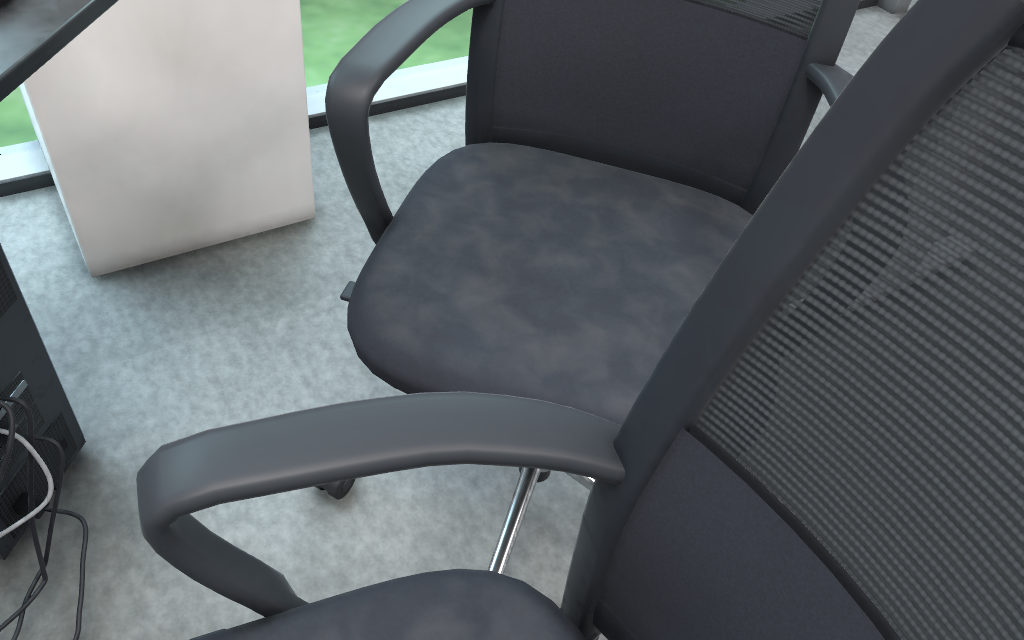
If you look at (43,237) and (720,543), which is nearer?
(720,543)

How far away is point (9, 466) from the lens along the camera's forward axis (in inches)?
40.91

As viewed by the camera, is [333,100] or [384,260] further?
[384,260]

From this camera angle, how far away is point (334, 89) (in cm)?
78.7

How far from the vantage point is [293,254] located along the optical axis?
5.117ft

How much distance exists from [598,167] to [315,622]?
66.9 centimetres

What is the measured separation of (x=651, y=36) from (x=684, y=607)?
706 mm

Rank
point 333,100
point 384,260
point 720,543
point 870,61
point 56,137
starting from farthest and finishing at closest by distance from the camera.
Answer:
point 56,137 > point 384,260 > point 333,100 > point 720,543 > point 870,61

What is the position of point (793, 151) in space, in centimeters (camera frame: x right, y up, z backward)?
(33.9, 20.3, -99.3)

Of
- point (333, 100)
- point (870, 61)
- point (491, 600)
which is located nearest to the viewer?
point (870, 61)

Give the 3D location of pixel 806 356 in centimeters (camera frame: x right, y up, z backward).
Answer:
(14.8, -1.8, -41.5)

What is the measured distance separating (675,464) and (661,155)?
68.2cm

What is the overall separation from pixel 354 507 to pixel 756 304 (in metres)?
0.909

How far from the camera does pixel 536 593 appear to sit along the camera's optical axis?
612 mm

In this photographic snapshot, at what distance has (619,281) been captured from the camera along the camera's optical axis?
89.7 cm

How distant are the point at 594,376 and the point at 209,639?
0.405m

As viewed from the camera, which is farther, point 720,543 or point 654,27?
point 654,27

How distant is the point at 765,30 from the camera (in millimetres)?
942

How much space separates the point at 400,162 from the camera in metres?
1.800

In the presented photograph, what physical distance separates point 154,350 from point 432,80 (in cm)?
97.0

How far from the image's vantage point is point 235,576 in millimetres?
548

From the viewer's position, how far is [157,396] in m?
1.299

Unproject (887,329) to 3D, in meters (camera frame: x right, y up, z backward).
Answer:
(0.175, -0.004, -0.383)
